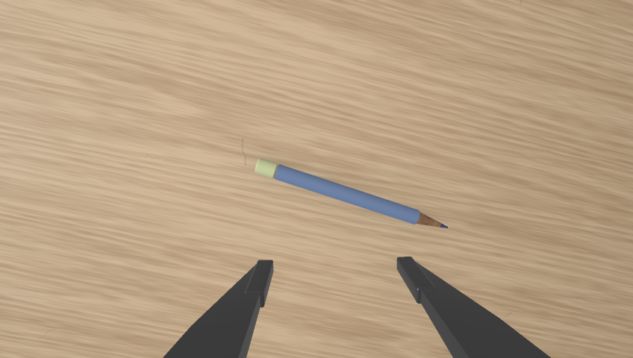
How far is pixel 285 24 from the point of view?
0.180 m

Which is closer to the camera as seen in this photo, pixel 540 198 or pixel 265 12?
pixel 265 12

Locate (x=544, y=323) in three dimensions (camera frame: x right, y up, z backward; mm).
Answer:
(147, -93, -211)

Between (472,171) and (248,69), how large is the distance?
14.4cm

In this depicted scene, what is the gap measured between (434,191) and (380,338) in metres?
0.099

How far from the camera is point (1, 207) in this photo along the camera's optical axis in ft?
0.606

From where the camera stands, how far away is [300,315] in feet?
0.662

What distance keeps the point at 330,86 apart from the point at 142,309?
17.3 cm

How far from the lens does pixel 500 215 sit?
0.657ft

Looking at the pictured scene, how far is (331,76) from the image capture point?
0.185 metres

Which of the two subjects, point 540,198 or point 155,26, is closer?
point 155,26

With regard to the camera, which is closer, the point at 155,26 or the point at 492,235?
the point at 155,26

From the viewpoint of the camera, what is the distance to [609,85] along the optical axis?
0.636 ft

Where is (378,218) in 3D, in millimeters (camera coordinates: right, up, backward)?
(37, -24, -197)

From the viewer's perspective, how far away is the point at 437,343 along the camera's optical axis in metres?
0.209

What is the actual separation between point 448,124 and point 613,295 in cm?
15.9

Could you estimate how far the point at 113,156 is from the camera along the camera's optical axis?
18.4 centimetres
